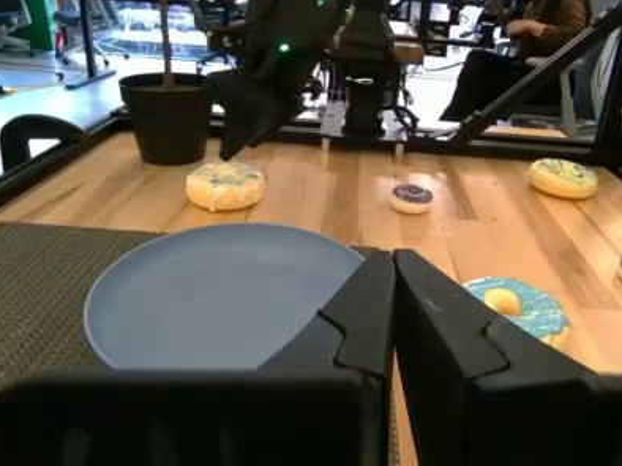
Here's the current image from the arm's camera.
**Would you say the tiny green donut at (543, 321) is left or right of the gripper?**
Right.

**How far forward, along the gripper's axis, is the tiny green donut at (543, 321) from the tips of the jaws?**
19.8 cm.

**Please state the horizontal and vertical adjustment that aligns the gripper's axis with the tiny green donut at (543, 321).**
Right 12.1 cm; down 14.8 cm.

